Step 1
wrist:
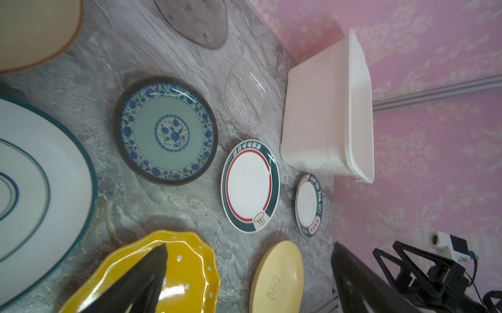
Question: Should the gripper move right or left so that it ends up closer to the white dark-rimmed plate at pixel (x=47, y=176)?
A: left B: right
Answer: A

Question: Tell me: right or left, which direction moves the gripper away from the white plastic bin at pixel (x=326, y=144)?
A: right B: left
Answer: B

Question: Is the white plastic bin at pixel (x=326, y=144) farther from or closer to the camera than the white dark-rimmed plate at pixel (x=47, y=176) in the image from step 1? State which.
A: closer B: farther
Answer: B

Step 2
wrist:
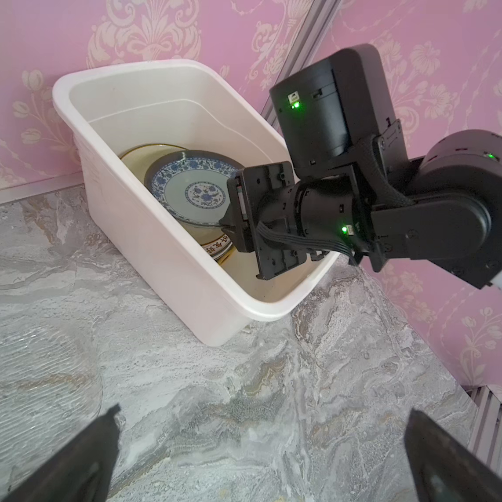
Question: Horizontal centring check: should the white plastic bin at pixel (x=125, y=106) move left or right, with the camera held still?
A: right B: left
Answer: A

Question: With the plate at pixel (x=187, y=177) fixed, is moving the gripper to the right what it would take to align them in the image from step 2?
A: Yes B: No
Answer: B

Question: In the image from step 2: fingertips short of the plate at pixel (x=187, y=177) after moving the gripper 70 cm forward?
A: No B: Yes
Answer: A

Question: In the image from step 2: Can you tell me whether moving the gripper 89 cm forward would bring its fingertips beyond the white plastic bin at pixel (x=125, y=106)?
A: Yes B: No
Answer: A

